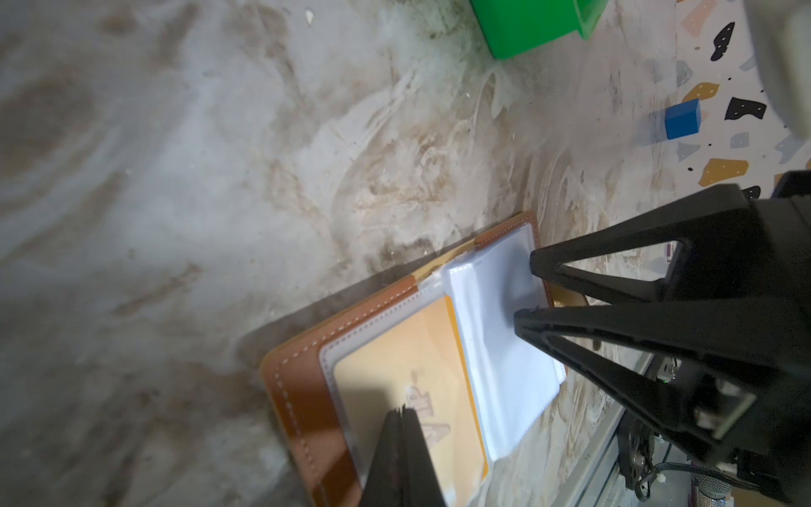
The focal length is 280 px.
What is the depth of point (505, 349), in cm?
14.0
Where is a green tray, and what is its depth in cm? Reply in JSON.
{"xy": [519, 23], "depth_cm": 12.6}
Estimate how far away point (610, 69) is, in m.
0.250
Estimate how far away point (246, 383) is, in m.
0.080
